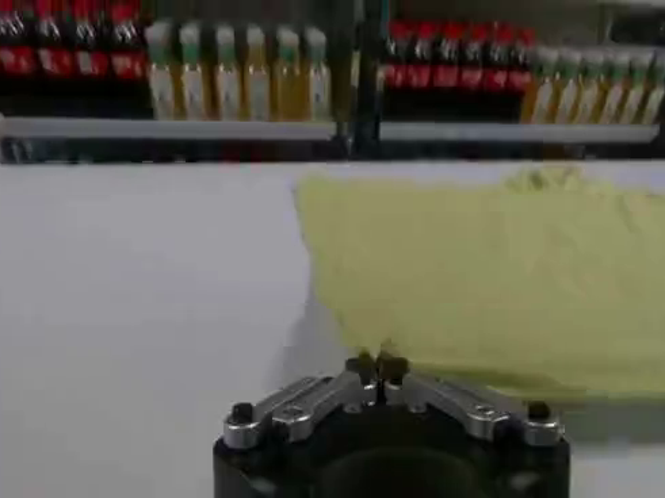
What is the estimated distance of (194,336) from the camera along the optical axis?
0.311m

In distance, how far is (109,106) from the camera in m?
1.037

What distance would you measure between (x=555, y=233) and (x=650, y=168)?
41.0cm

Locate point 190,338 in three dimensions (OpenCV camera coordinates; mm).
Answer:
(-97, 62, 308)

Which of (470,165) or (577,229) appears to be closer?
(577,229)

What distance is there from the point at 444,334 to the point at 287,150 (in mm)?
1054

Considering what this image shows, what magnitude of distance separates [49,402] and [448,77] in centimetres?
112.7

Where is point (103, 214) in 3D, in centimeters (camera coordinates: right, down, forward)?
(-23.5, -3.5, 46.7)

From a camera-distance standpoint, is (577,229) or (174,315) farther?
(577,229)

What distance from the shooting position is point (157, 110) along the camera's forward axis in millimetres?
1049

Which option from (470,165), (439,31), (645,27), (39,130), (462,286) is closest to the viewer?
(462,286)

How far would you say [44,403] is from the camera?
0.836 ft

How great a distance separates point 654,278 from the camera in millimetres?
410

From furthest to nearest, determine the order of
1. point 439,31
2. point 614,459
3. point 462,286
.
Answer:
1. point 439,31
2. point 462,286
3. point 614,459

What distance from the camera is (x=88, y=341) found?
0.301 meters

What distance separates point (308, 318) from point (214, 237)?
0.155 m

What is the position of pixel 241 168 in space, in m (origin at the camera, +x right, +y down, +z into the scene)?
(-0.123, -0.109, 0.615)

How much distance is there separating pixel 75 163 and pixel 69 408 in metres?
1.119

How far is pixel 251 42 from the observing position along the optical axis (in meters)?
1.035

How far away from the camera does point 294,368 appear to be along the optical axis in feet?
0.946

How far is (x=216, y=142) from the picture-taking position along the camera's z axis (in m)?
1.258

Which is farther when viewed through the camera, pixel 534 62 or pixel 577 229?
pixel 534 62

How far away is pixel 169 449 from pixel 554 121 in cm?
131.9
